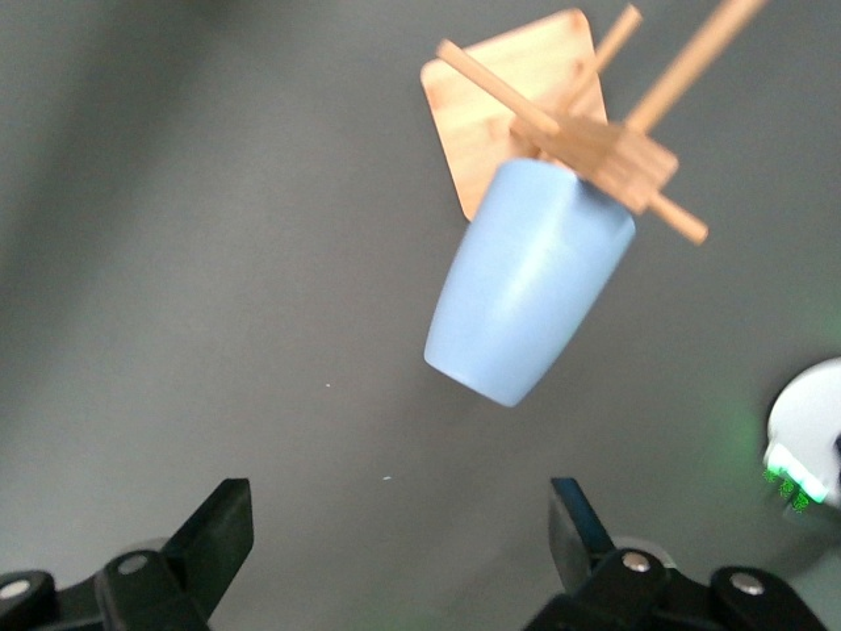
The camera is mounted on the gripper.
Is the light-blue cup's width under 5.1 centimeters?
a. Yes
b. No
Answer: b.
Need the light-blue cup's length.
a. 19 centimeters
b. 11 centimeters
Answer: b.
